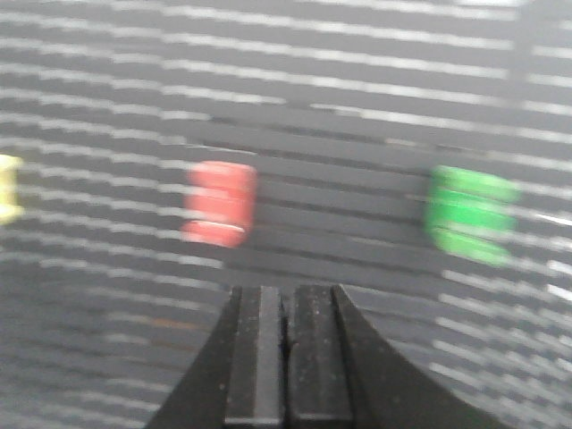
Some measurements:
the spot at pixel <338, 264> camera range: 29.8 cm
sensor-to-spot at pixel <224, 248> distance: 30.6 cm
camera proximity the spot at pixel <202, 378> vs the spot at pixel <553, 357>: the spot at pixel <202, 378>
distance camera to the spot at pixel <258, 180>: 29.5 cm
